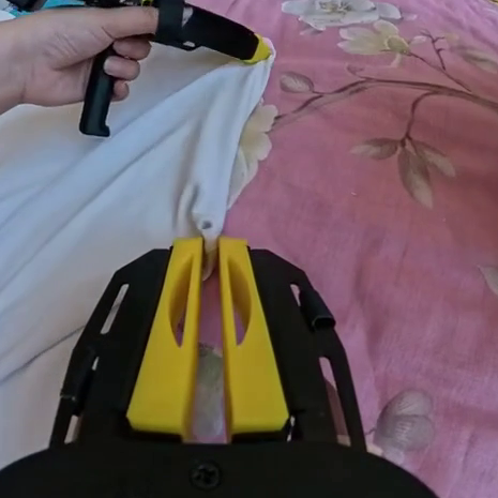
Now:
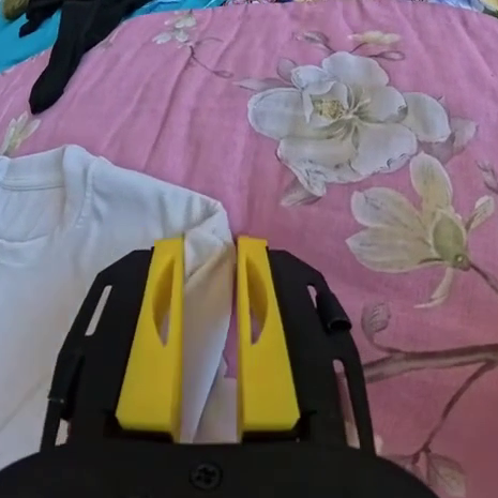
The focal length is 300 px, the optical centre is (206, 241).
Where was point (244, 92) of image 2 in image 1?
[279, 2]
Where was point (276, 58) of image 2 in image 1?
out of view
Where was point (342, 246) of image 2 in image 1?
[334, 47]
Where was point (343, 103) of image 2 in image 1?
[338, 6]
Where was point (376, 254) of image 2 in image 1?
[354, 50]
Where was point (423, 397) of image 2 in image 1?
[394, 104]
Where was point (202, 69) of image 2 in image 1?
out of view
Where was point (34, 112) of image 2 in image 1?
hidden
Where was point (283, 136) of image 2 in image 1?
[301, 15]
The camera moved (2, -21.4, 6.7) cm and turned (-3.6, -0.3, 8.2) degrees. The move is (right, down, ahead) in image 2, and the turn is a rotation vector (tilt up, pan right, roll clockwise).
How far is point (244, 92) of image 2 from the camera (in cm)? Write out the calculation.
Match in image 1: (279, 2)
Lens distortion: too large to triangulate
Estimated depth: about 21.4 cm
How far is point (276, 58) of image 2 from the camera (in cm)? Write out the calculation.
Match in image 1: out of view, so can't triangulate
Estimated depth: about 21.9 cm
